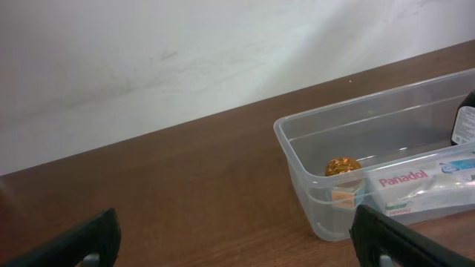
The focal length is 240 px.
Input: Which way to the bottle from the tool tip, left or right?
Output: Right
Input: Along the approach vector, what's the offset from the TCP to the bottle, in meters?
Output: 0.209 m
